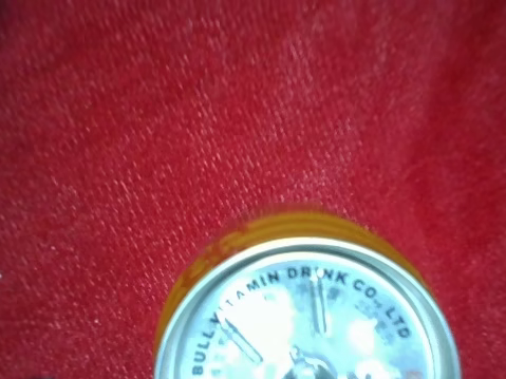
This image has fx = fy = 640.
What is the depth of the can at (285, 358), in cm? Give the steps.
Real span ≈ 5.8 cm
Endpoints: (156, 358), (457, 358)
Span in the image = 457 - 156 = 301 px
Depth = focal length × real span / span in the image = 640 × 5.8 / 301 = 12.3 cm
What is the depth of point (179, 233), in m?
0.208
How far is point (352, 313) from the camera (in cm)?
12.4
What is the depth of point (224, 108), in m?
0.204
